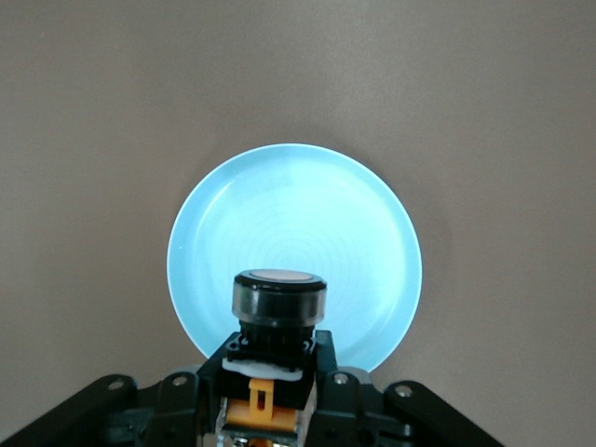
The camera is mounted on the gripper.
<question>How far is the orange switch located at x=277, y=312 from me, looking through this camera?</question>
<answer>~124 millimeters</answer>
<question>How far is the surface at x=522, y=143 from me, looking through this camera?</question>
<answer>~255 millimeters</answer>
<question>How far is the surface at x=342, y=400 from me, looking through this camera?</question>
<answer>~105 millimeters</answer>
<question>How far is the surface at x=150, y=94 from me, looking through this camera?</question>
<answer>~274 millimeters</answer>
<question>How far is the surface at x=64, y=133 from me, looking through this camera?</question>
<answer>~284 millimeters</answer>
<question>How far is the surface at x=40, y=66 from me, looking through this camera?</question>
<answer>~279 millimeters</answer>
